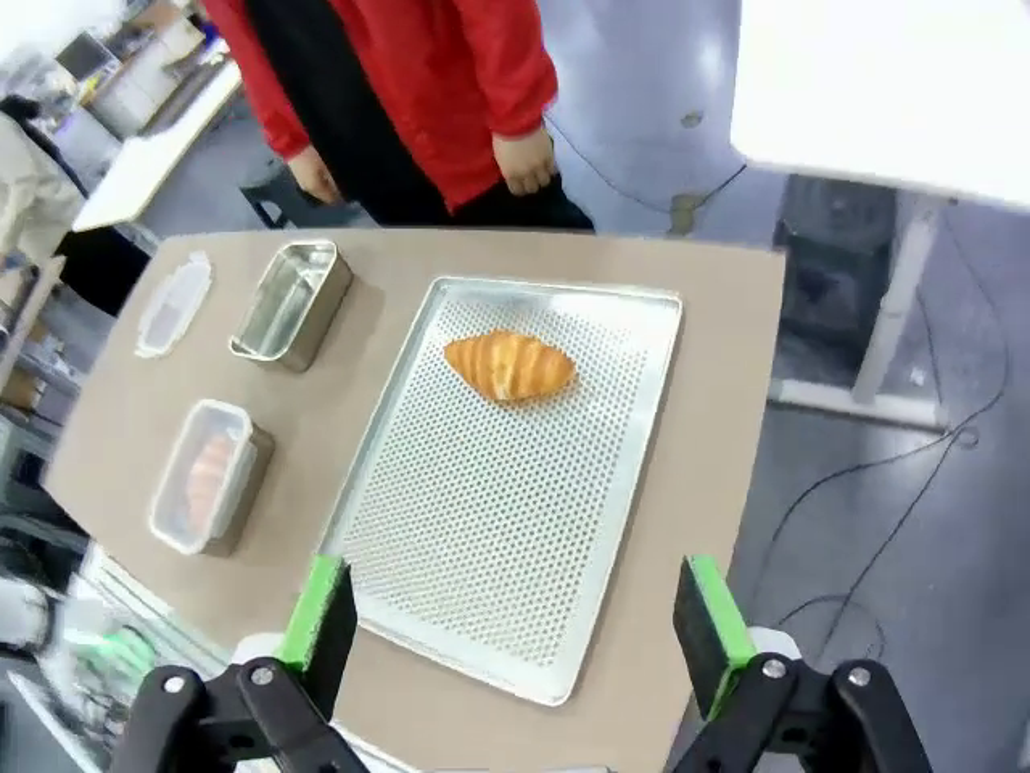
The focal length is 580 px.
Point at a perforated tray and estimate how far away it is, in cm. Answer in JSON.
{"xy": [477, 524], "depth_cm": 55.7}
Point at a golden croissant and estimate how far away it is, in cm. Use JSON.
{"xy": [509, 366], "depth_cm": 57.1}
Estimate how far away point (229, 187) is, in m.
2.69
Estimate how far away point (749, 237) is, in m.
1.63
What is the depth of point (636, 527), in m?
0.51
